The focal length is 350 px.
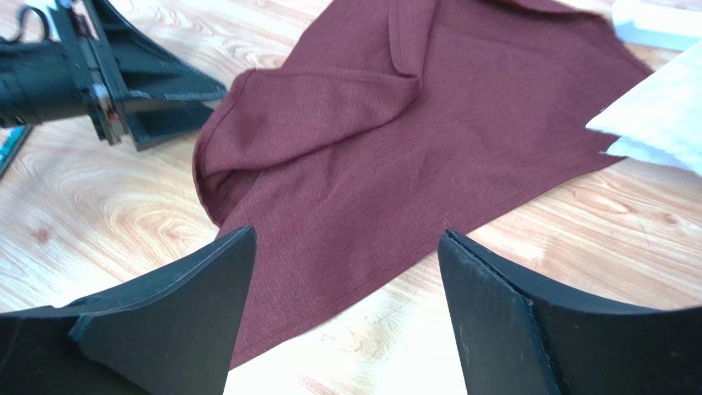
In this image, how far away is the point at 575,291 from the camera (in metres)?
0.08

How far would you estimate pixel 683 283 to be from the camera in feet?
0.89

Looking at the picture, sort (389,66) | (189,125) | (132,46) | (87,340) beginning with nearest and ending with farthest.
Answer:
(87,340) < (132,46) < (189,125) < (389,66)

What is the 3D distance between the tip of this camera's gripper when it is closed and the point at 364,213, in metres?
0.16

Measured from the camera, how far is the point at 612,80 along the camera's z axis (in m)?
0.33

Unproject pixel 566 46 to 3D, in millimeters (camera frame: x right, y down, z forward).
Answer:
(221, -151, 351)

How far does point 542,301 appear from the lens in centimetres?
7.4

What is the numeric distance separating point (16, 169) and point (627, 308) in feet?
1.61

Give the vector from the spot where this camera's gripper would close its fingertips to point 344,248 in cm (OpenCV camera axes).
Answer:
(-0.1, 2.7, 15.1)

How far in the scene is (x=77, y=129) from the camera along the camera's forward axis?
36.8cm

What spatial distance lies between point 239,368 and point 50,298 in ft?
0.61

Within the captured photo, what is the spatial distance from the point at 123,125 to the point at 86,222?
0.400ft

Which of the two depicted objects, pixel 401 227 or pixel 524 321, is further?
pixel 401 227

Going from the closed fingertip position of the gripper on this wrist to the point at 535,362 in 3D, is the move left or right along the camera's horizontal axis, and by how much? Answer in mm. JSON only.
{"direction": "right", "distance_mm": 40}

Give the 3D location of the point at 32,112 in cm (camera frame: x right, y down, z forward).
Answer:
(-22.6, -6.1, 25.2)

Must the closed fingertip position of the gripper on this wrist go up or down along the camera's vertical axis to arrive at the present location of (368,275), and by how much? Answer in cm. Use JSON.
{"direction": "down", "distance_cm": 4.8}

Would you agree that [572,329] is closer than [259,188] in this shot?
Yes

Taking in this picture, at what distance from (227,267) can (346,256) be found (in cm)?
18.7

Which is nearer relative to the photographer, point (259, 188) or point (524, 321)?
point (524, 321)

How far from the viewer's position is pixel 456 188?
1.021ft

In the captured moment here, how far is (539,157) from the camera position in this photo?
314 millimetres

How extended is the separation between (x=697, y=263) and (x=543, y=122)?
16.0cm

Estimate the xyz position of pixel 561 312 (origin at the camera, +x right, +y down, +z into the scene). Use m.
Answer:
(0.039, 0.021, 0.064)

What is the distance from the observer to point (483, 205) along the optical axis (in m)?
0.30

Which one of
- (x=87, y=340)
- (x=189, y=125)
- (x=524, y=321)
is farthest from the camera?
(x=189, y=125)

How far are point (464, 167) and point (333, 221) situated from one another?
12.7cm

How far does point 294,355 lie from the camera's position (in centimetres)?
27.6
